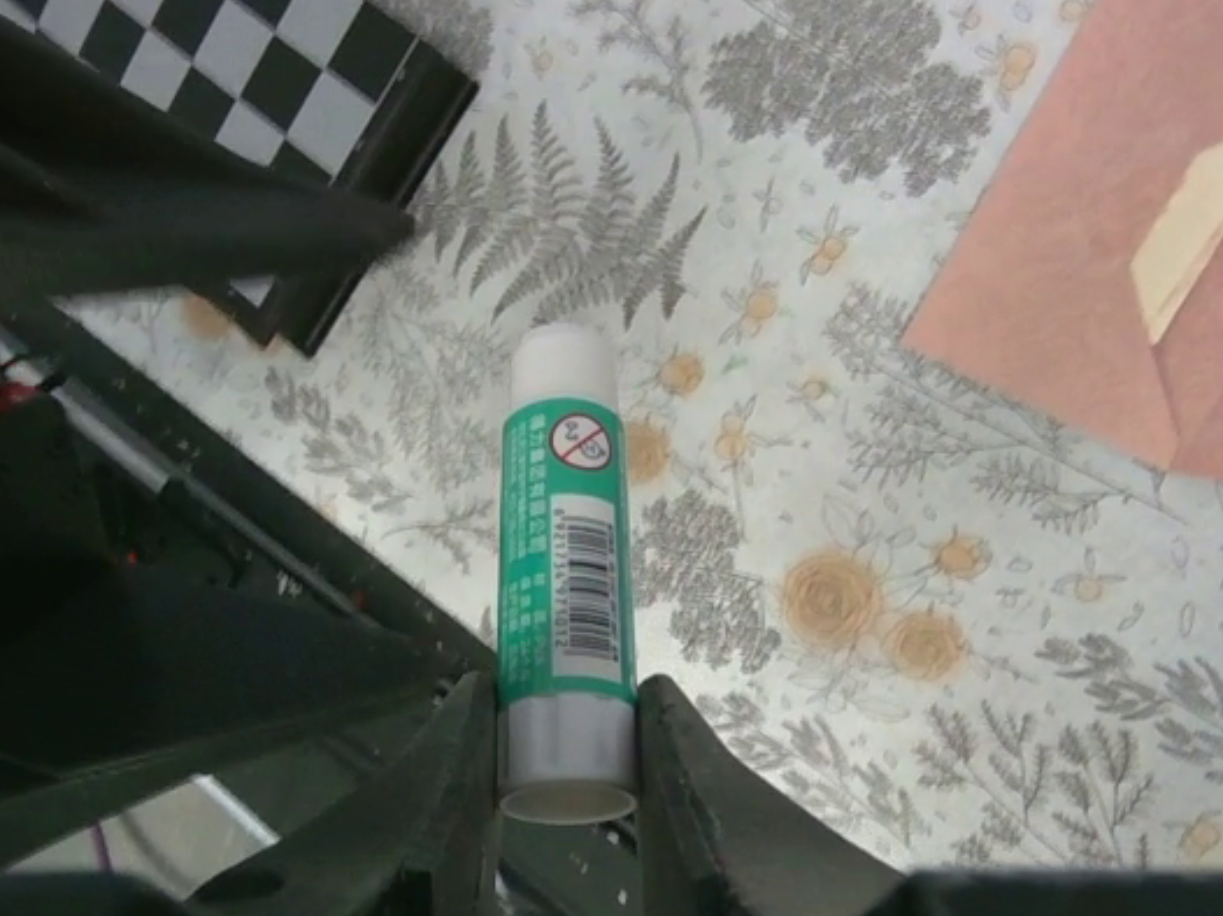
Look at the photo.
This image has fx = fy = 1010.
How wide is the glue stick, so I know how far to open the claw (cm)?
1.7 cm
